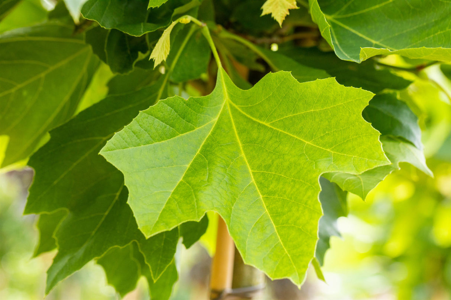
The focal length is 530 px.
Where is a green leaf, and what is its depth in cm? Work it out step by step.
Location: (247, 162)
Opposite edges: (125, 175), (380, 146)
Apparent span = sqrt((380 - 125)^2 + (175 - 146)^2) = 257 px
Physical span ≈ 15.0 cm
Distance = focal length * physical span / apparent span = 530 * 15.0 / 257 = 30.9 cm
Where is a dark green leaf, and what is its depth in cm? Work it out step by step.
Location: (347, 70)
Opposite edges: (281, 50), (405, 87)
Apparent span = sqrt((405 - 281)^2 + (87 - 50)^2) = 129 px
Physical span ≈ 9.7 cm
Distance = focal length * physical span / apparent span = 530 * 9.7 / 129 = 39.9 cm
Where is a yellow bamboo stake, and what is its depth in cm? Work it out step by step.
Location: (222, 262)
Opposite edges: (218, 298), (223, 220)
Apparent span = sqrt((223 - 218)^2 + (298 - 220)^2) = 78 px
Physical span ≈ 6.9 cm
Distance = focal length * physical span / apparent span = 530 * 6.9 / 78 = 46.9 cm
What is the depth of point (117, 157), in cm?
29.2
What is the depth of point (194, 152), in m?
0.314
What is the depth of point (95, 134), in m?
0.377
